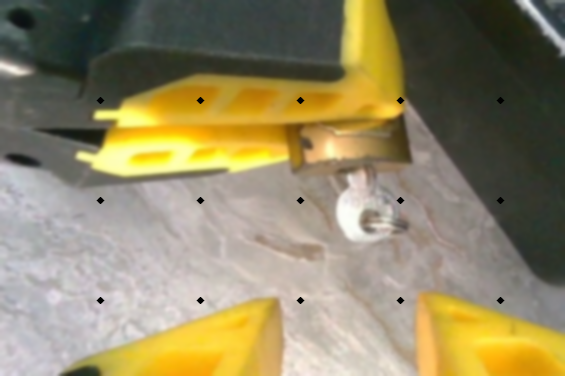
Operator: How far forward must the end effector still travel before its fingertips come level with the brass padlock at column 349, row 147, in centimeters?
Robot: 2
